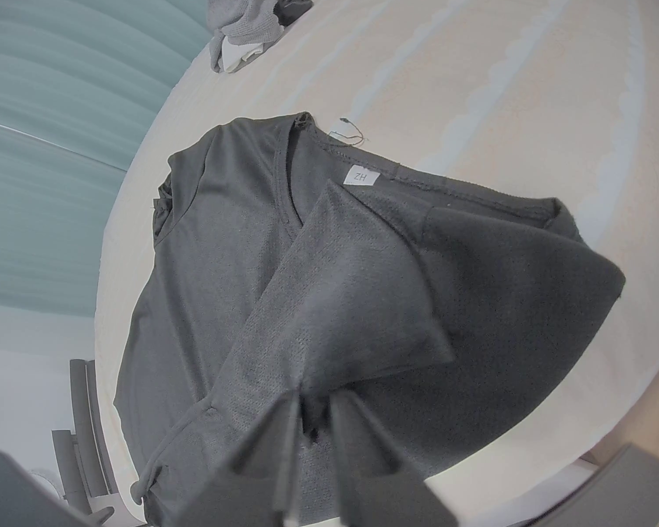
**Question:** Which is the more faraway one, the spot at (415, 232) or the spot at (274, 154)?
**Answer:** the spot at (274, 154)

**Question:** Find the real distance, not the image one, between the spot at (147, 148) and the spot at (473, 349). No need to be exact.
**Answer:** 106 cm

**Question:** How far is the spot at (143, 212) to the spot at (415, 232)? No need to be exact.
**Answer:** 55 cm

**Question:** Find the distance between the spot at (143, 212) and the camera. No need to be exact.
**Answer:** 40 cm

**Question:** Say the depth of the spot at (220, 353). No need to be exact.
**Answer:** 15 cm

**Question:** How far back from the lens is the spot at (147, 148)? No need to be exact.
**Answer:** 66 cm

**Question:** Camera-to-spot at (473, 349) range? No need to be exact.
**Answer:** 8 cm

